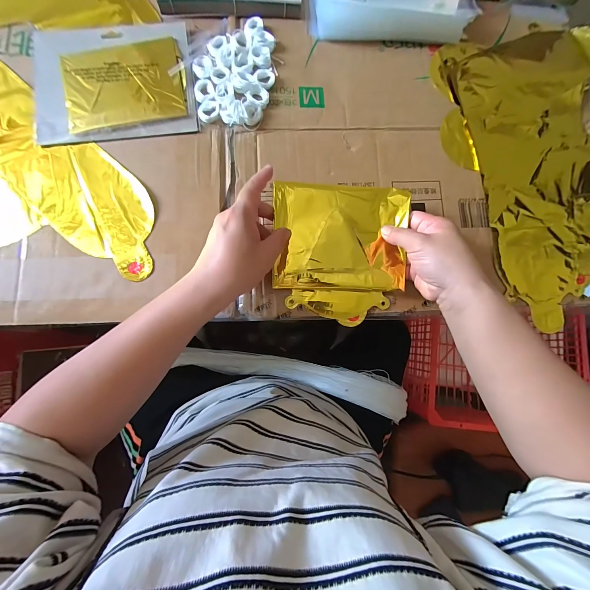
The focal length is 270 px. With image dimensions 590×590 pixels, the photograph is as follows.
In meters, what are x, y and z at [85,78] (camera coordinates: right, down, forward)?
(-0.272, -0.281, 0.355)

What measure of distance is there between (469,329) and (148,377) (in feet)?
1.017

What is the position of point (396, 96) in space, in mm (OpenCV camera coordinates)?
(141, -275, 378)

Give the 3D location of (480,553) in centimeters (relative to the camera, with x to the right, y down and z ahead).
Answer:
(14.2, 19.7, 20.8)

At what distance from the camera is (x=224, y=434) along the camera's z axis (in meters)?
0.282

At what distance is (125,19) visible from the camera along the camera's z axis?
0.386 m

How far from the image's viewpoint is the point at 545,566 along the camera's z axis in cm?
18.6

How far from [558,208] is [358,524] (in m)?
0.452

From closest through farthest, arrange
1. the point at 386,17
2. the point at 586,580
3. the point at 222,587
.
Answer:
the point at 222,587
the point at 586,580
the point at 386,17

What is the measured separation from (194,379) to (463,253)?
0.463 meters

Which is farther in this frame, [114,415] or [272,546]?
[114,415]

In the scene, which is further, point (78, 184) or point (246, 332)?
point (246, 332)

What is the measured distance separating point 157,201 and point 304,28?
331 millimetres

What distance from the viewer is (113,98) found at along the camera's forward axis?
13.87 inches

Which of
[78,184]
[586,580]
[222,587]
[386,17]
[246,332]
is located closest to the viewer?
[222,587]

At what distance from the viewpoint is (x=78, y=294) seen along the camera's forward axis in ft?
1.037

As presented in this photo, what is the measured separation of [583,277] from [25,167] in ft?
2.357

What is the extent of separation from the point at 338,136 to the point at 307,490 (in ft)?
1.299

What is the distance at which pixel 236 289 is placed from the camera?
0.261m

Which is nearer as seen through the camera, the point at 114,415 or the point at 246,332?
the point at 114,415

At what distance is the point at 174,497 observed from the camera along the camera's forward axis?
0.630ft

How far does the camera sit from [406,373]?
2.281 feet

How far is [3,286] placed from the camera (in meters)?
0.318
